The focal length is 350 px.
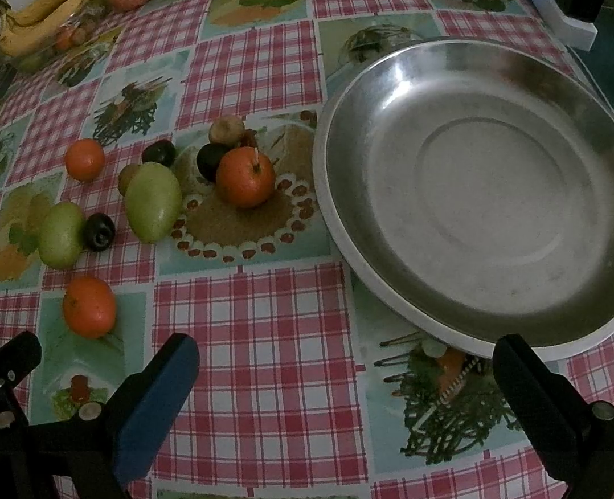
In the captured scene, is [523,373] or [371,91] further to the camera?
[371,91]

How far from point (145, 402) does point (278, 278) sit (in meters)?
0.136

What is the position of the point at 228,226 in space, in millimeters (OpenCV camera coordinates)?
(-52, -15, 225)

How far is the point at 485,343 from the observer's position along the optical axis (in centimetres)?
14.3

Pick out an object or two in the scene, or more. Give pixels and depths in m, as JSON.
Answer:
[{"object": "small dark plum", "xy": [212, 162], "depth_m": 0.222}, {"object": "large round stainless-steel plate", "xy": [482, 193], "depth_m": 0.206}, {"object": "oval green fruit", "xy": [153, 201], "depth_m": 0.204}, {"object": "counter", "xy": [260, 358], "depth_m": 0.189}, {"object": "small brownish kiwi", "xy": [227, 130], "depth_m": 0.230}]

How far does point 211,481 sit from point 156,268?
13.9 centimetres

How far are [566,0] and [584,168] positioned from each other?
213mm

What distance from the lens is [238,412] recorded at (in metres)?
0.178

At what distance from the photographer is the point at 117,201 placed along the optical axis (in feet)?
0.821

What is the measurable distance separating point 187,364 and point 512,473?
172 mm

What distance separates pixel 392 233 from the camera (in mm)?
203

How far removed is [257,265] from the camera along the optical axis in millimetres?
212

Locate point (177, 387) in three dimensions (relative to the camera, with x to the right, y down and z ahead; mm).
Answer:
(-39, 41, 93)

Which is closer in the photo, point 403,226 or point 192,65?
point 403,226

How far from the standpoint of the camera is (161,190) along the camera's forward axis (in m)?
0.208

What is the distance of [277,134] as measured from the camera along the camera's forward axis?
0.811 feet

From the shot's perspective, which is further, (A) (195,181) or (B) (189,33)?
(B) (189,33)

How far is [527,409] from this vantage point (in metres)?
0.071
